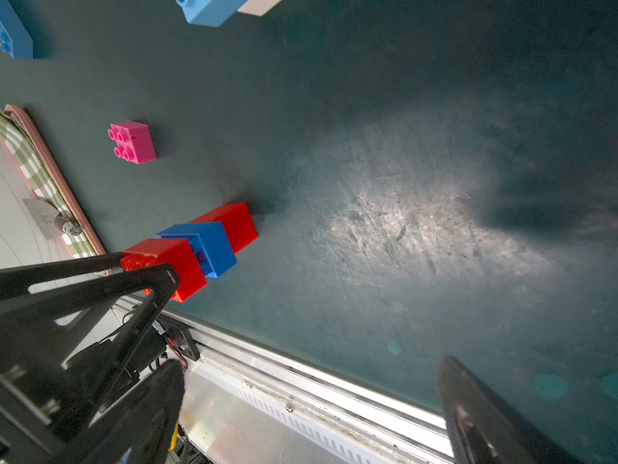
Operator: is pixel (337, 273) further away than 40 centimeters from cam
Reply YES or NO.
Robot: NO
Operator: How far is pixel (376, 138) to pixel (214, 116), in centimeters?
Robot: 13.0 centimeters
Operator: Find the distance between pixel (118, 161) and the camera. (in centimeters)
Robot: 31.6 centimeters
